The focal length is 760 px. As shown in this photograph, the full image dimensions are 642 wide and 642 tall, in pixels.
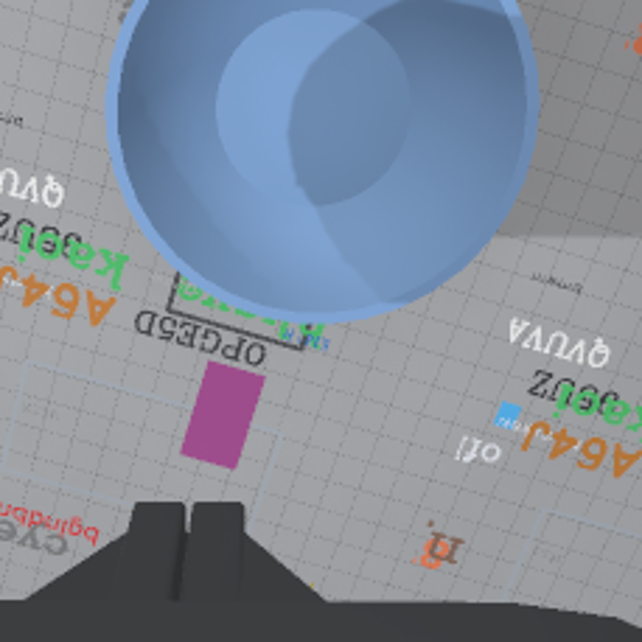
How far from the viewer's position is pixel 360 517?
10.17 inches

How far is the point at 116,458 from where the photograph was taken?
24.6 cm

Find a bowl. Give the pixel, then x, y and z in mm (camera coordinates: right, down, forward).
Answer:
[323, 105], at (0, -60, 208)

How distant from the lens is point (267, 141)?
8.27 inches

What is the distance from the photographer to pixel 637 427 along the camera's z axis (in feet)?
0.830

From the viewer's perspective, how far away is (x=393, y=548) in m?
0.263

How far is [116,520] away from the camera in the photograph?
9.98 inches

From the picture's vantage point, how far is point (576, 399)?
24.8 cm

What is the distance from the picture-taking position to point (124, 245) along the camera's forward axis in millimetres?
222
